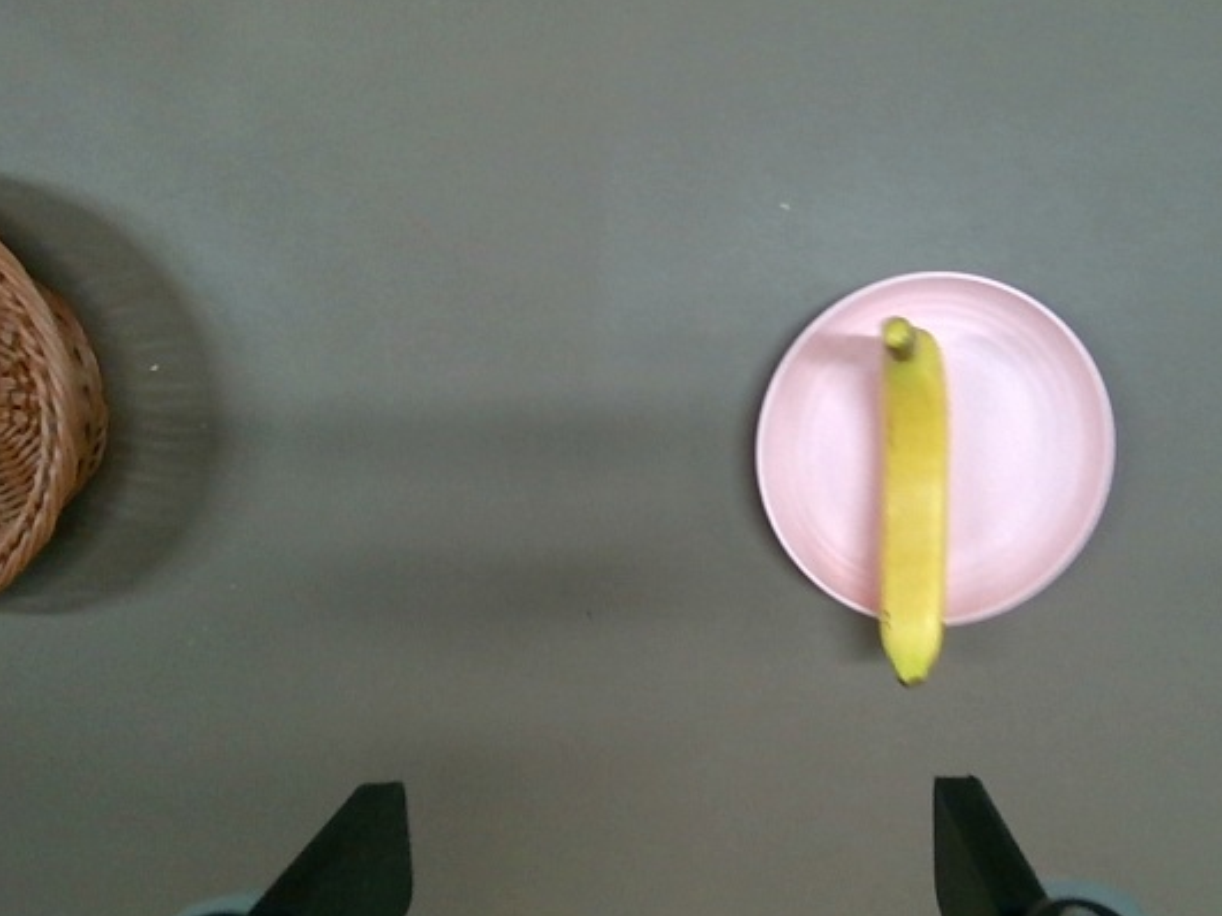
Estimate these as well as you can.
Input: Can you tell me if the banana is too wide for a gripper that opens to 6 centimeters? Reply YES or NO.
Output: NO
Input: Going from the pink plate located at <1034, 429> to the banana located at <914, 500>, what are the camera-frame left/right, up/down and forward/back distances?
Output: left by 7.0 centimeters / down by 4.0 centimeters / back by 0.7 centimeters
